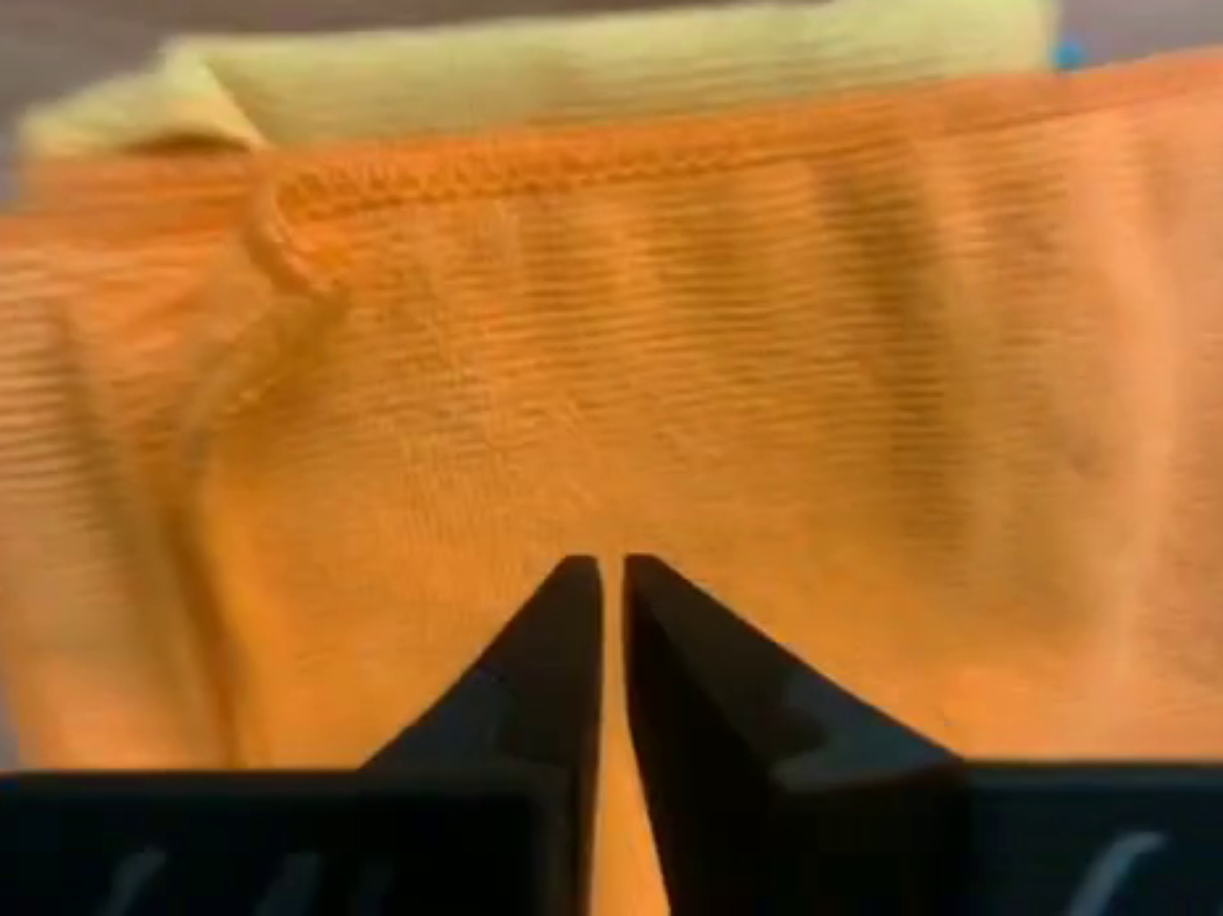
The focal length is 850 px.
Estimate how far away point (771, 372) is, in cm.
14.3
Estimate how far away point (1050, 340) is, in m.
0.143
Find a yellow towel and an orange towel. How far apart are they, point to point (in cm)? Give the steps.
Yellow towel: at (577, 64), depth ≈ 13.3 cm
Orange towel: at (600, 338), depth ≈ 13.8 cm
Difference in the image plane ≈ 4.3 cm
Depth difference = 13.8 - 13.3 = 0.5 cm
Total distance = sqrt(difference in the image plane^2 + depth difference^2) = sqrt(4.3^2 + 0.5^2) = 4.3 cm
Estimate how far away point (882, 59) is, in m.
0.137
